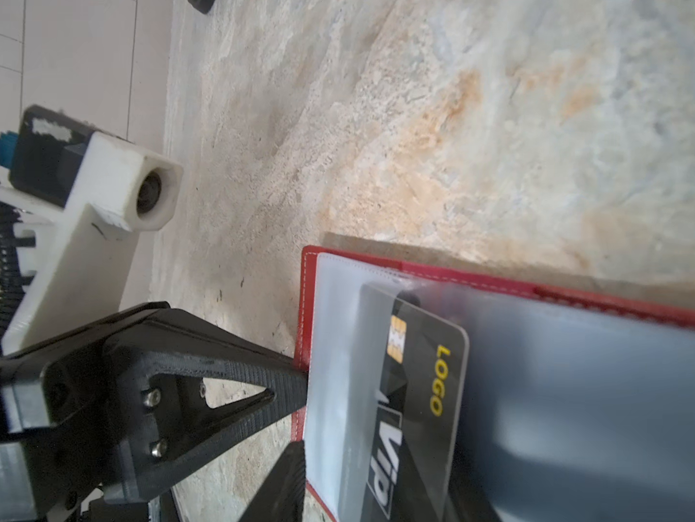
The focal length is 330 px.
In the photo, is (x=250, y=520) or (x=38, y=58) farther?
(x=38, y=58)

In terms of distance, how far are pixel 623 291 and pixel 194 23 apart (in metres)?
0.51

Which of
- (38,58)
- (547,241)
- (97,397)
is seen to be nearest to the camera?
(547,241)

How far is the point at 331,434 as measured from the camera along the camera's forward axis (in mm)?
130

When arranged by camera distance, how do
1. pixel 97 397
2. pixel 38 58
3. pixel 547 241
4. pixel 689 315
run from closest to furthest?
1. pixel 689 315
2. pixel 547 241
3. pixel 97 397
4. pixel 38 58

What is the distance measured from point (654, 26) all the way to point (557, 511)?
99mm

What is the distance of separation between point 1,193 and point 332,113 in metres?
0.14

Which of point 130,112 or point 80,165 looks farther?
point 130,112

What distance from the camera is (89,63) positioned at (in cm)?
54.9

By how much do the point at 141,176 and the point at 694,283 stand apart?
171mm

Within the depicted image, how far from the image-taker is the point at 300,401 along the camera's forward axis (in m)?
0.14

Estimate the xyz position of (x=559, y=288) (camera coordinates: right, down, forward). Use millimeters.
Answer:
(51, 6, 76)

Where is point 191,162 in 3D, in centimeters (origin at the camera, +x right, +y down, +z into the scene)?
(-17.6, -10.4, 38.9)

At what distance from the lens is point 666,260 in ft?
0.20

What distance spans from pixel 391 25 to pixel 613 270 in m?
0.12

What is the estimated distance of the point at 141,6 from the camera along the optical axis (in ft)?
1.89

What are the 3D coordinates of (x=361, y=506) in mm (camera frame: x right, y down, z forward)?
(5, 72, 100)

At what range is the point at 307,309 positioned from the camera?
0.15m

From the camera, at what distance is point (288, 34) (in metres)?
0.21

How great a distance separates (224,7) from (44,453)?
34.3 cm

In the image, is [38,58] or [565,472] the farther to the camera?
[38,58]

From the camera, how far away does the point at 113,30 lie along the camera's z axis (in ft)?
1.84

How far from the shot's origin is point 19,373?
0.11m
